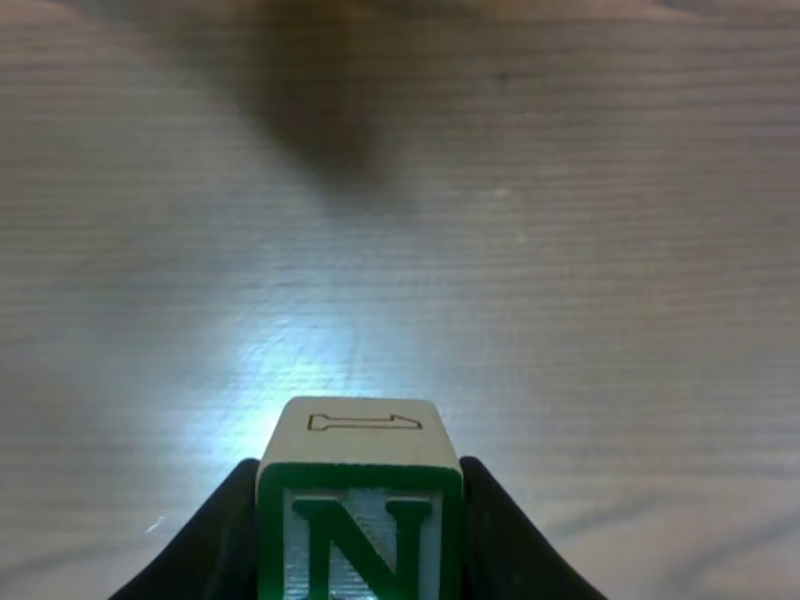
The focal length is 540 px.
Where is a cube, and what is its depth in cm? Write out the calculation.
Position in the image: (360, 472)
Edge pixels: (257, 499), (460, 499)
Size in pixels = 460 - 257 = 203 px
Physical size ≈ 2.8 cm
Distance from the camera = focal length × physical size / size in pixels = 540 × 2.8 / 203 = 7.4 cm
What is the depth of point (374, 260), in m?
0.182
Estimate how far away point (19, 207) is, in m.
0.168
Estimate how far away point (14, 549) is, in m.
0.205
